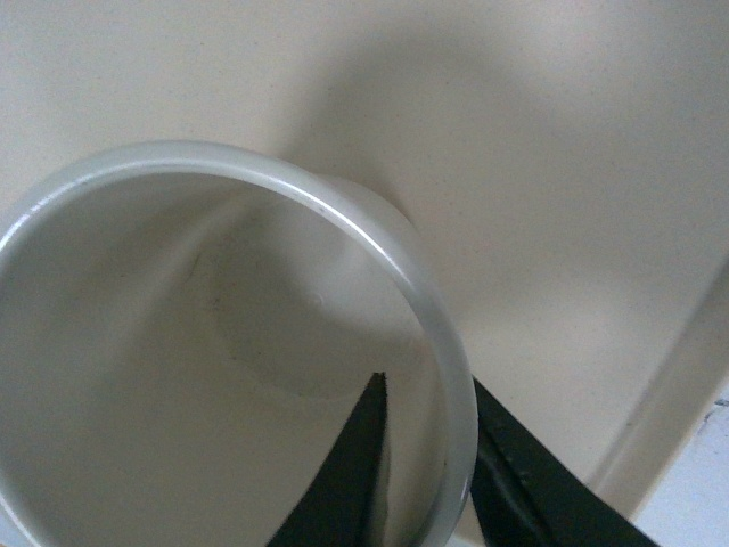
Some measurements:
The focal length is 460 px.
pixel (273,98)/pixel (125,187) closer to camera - pixel (125,187)
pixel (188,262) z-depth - 0.139 metres
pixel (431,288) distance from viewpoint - 0.069 metres
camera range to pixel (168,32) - 0.146 metres
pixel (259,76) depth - 0.146 metres
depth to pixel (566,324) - 0.154 metres
